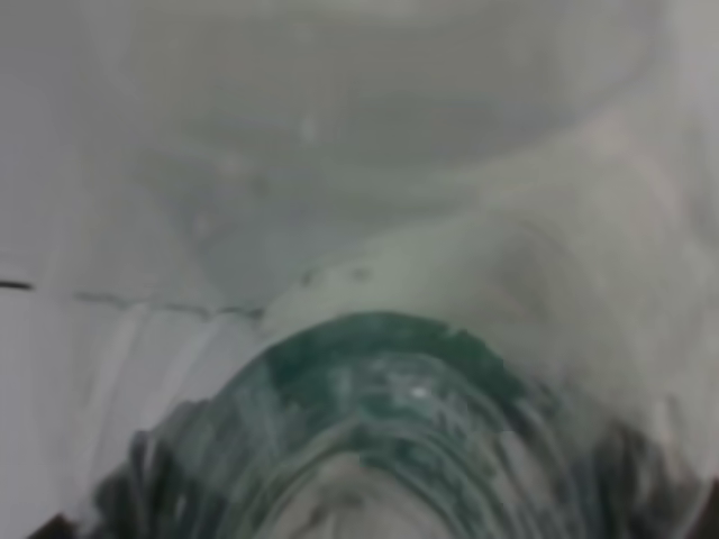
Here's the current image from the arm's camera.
How far is it from the spot at pixel <188, 112> over to the spot at pixel <231, 110> (cm)?
1.9
What's the distance to the spot at pixel <188, 119> from the camera position (cm)?
29.2
How long would a straight line from the spot at pixel <225, 63> to the spot at pixel <123, 46> be (cm)?
4.4
How much distance separates the camera from the spot at pixel <231, 110> (cm)?
28.9
How far is the spot at pixel <188, 119> from the spot at pixel <287, 137> (cm)?
4.4
